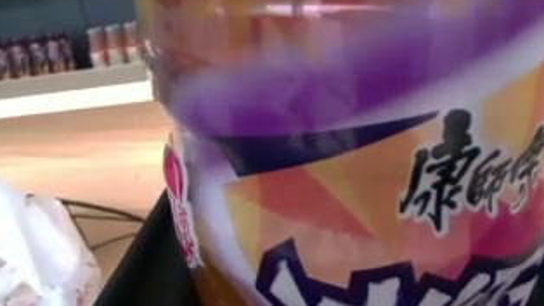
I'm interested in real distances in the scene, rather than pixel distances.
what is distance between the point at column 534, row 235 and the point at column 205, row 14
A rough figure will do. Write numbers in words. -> Fifty-two millimetres
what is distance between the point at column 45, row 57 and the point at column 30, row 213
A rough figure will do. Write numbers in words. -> One thousand five hundred fifty-one millimetres
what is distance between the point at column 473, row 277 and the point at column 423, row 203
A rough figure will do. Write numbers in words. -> Fifteen millimetres
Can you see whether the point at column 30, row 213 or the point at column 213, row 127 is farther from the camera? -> The point at column 30, row 213
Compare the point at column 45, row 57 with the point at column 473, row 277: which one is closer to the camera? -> The point at column 473, row 277
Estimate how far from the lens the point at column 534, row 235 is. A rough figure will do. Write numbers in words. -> Seventy-four millimetres
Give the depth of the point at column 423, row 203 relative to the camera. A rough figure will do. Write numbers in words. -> Sixty-six millimetres
